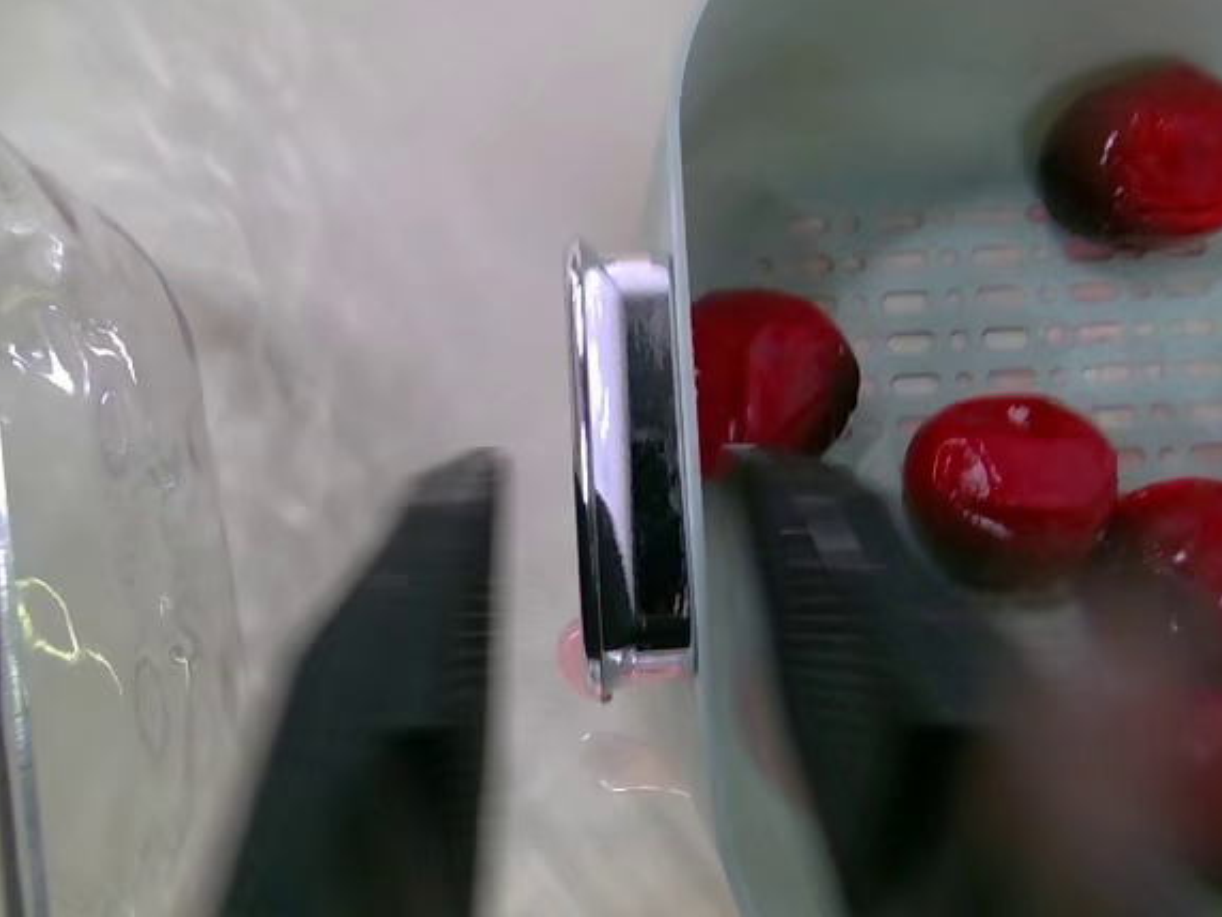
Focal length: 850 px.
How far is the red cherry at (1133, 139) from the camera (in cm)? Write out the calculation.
Actual size: about 2.6 cm
Edge pixels: (1133, 78), (1133, 242)
Size in pixels = 242 - 78 = 164 px
Depth = focal length * actual size / size in pixels = 850 * 2.6 / 164 = 13.5 cm
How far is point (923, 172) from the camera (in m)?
0.146
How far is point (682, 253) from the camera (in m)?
0.086
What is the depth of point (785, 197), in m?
0.143
